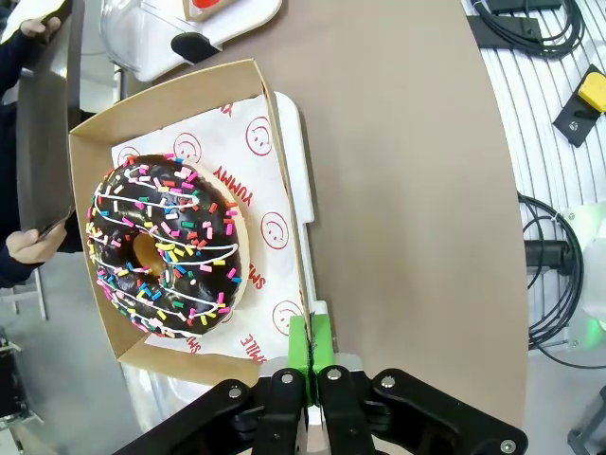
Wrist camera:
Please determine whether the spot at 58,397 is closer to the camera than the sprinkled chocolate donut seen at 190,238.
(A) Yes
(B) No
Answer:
B
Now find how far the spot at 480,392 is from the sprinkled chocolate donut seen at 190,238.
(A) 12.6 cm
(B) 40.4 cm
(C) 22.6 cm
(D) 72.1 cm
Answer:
B
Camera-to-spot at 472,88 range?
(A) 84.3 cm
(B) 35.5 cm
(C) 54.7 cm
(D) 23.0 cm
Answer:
B
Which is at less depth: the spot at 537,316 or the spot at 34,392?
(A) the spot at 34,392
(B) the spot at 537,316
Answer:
B
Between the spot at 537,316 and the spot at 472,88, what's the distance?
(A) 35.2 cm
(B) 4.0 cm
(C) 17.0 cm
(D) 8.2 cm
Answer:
A
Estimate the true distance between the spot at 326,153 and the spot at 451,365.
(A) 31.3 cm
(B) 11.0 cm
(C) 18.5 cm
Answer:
A
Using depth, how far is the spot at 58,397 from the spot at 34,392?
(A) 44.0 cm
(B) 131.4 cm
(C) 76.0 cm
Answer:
C
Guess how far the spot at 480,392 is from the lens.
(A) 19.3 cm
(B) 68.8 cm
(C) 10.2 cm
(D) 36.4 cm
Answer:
D
